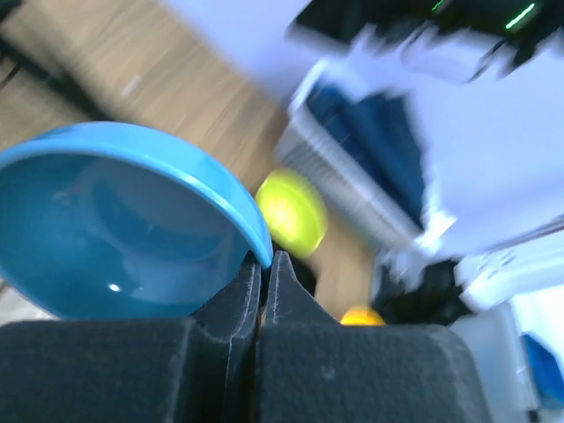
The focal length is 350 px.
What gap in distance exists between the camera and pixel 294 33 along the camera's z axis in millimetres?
345

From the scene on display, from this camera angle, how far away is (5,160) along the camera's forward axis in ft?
0.34

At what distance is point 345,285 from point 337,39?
14.60 inches

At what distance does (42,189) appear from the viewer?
0.14m

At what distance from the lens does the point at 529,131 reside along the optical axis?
2.061ft

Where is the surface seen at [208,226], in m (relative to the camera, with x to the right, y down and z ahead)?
(-0.036, 0.005, 0.166)

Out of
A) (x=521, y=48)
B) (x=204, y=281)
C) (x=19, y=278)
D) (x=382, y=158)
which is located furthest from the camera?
(x=382, y=158)

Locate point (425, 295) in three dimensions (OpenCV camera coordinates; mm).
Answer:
(211, 119, 513)

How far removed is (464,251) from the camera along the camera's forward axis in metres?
0.87

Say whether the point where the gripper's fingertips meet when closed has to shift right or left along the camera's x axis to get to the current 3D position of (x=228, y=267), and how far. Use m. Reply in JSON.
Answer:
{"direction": "left", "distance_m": 0.021}

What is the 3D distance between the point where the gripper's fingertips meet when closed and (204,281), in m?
0.04

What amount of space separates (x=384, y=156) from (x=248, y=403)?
0.55 metres

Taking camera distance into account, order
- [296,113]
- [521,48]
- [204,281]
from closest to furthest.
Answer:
[204,281]
[521,48]
[296,113]

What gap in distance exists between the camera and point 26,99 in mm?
362

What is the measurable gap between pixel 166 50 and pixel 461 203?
671 millimetres

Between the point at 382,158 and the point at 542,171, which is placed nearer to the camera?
the point at 382,158

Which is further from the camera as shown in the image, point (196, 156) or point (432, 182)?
point (432, 182)

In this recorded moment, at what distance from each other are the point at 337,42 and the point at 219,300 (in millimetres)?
295

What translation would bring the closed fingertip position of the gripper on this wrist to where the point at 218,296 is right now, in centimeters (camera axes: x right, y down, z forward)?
(-1.2, 0.4, -5.4)

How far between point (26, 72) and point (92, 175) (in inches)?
10.26

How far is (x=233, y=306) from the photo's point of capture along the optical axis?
87 millimetres

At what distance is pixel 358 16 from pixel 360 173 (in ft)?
0.89

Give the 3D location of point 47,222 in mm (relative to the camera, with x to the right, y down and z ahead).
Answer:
(-101, 3, 145)

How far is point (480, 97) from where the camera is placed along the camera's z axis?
24.19 inches

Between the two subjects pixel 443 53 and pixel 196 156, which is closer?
pixel 196 156

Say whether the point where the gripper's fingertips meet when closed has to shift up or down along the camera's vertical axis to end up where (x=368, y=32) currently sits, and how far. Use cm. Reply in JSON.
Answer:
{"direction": "up", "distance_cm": 18.6}

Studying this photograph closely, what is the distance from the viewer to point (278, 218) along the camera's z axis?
1.682ft
